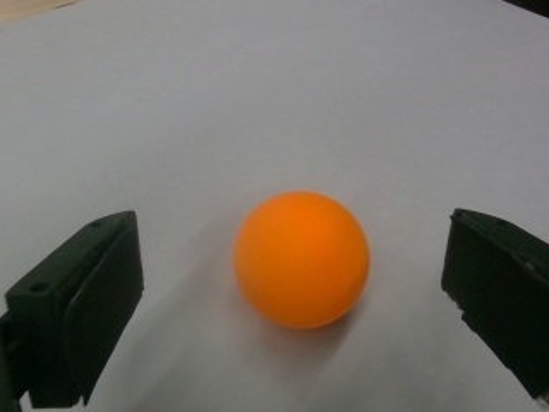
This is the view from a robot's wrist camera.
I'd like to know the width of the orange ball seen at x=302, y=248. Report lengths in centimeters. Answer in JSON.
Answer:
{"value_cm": 3.7}
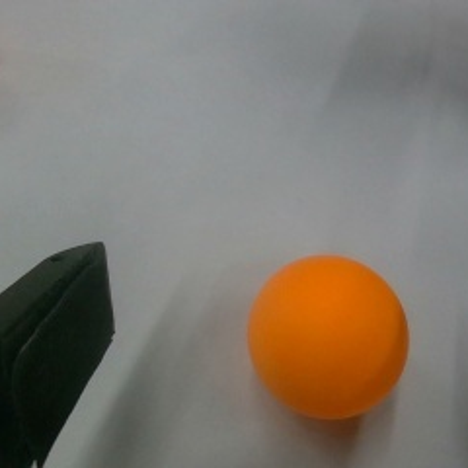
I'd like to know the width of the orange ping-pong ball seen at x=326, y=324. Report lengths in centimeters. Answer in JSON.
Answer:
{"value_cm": 3.9}
